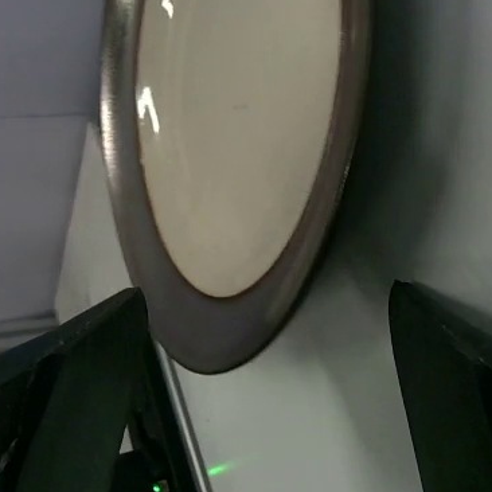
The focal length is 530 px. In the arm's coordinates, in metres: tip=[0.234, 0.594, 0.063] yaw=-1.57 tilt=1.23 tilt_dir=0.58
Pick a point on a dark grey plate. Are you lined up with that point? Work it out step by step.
Dark grey plate: pixel (211, 334)
Going straight down, the gripper lands at: (343, 290)
Gap right in the picture ≈ -0.054 m
Gap up in the picture ≈ -0.018 m
Picture right, in the arm's axes = (cos(yaw), sin(yaw)) = (cos(-1.57), sin(-1.57)) = (0.001, -1.000)
Picture up, in the arm's axes = (-sin(yaw), cos(yaw)) = (1.000, 0.001)
Move = gap right · picture right + gap up · picture up = -0.054 · (0.001, -1.000) + (-0.018) · (1.000, 0.001) = (-0.018, 0.054) m
Goal = tip + move = (0.234, 0.594) + (-0.018, 0.054) = (0.216, 0.648) m
Distance to move = √((-0.018)² + 0.054²) = 0.057 m
Lined up (within 0.02 m)? 0.057 ≥ 0.02, so no
